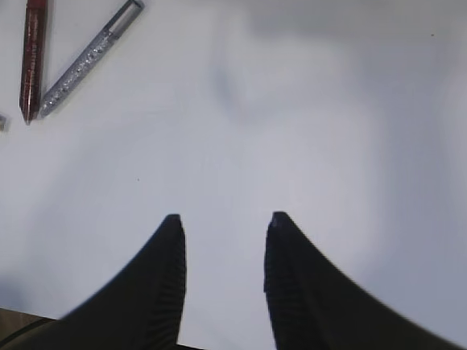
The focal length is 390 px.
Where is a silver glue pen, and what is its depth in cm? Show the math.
Location: (101, 43)
Edge pixels: (40, 114), (139, 0)
Size in pixels = √((139 − 40)² + (114 − 0)²) = 151 px
True size ≈ 12.8 cm
Distance = focal length × true size / size in pixels = 390 × 12.8 / 151 = 33.1 cm
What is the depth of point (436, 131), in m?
0.284
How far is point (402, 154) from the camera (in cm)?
29.2
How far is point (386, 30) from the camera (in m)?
0.280
